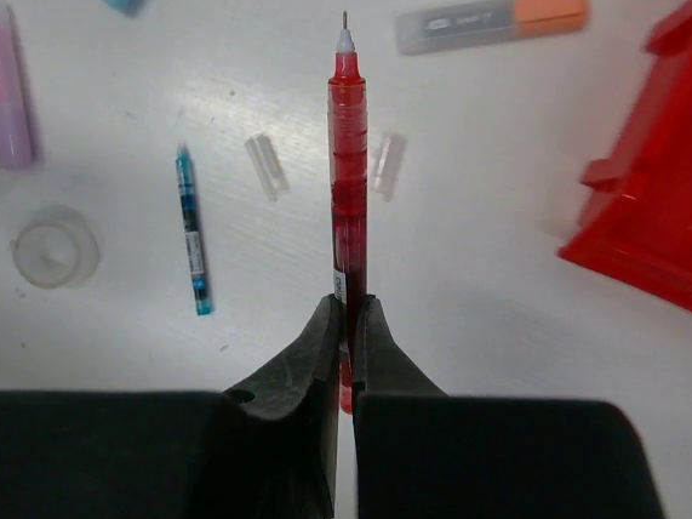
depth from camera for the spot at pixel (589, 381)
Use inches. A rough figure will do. About 12 inches.
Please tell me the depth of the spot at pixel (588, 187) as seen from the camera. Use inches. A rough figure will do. About 12 inches.
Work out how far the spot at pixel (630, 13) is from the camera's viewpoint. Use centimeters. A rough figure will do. About 28 centimeters.
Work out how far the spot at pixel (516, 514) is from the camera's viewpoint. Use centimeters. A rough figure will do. About 3 centimeters.
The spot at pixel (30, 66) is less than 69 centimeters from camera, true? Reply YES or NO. YES.
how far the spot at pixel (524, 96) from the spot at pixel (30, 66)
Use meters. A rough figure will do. About 0.34 meters.
